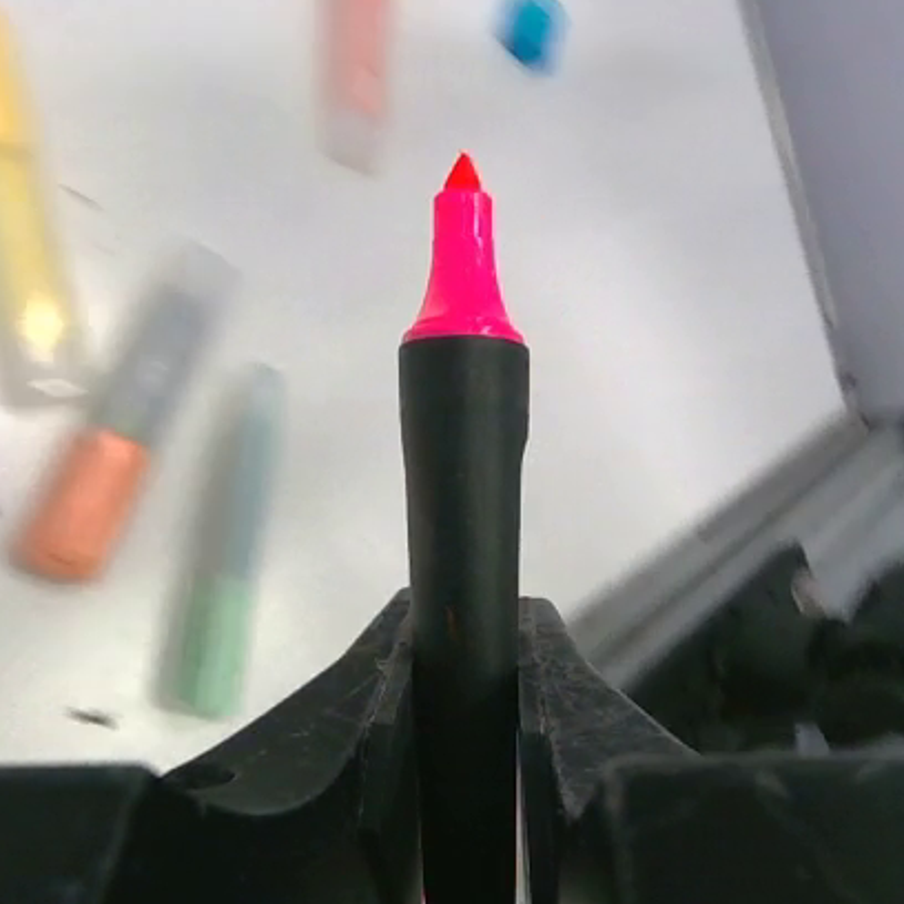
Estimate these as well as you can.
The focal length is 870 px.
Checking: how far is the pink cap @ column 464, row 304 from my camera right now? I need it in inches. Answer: ~4.2 inches
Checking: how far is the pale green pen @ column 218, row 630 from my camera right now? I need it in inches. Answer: ~11.0 inches
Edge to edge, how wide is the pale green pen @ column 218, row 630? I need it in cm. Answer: ~1.9 centimeters
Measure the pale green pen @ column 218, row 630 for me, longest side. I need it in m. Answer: ~0.122 meters
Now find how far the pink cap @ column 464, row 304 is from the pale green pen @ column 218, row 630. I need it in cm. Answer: ~20.4 centimeters
